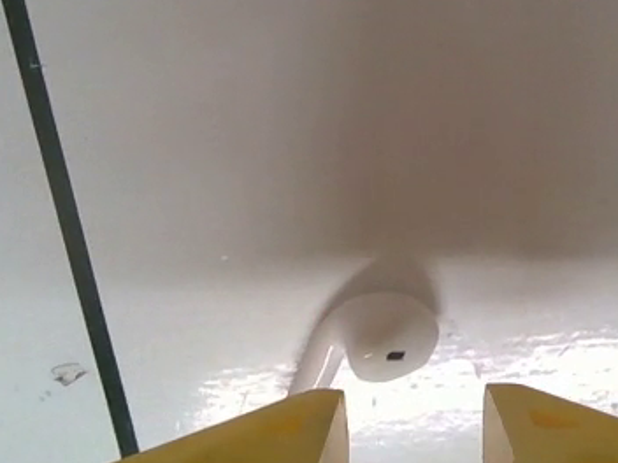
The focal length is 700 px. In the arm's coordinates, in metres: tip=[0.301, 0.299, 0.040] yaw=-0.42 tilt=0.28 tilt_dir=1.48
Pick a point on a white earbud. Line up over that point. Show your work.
White earbud: at (380, 335)
Going straight down, the gripper lands at: (428, 333)
Gap right in the picture ≈ -0.009 m
Gap up in the picture ≈ -0.001 m
Picture right, in the arm's axes = (cos(yaw), sin(yaw)) = (cos(-0.42), sin(-0.42)) = (0.913, -0.408)
Picture up, in the arm's axes = (-sin(yaw), cos(yaw)) = (0.408, 0.913)
Move = gap right · picture right + gap up · picture up = -0.009 · (0.913, -0.408) + (-0.001) · (0.408, 0.913) = (-0.009, 0.003) m
New position = tip + move = (0.301, 0.299) + (-0.009, 0.003) = (0.292, 0.302) m
Length of the move = √((-0.009)² + 0.003²) = 0.009 m
Lined up before the move (within 0.02 m)? 0.009 < 0.02, so yes
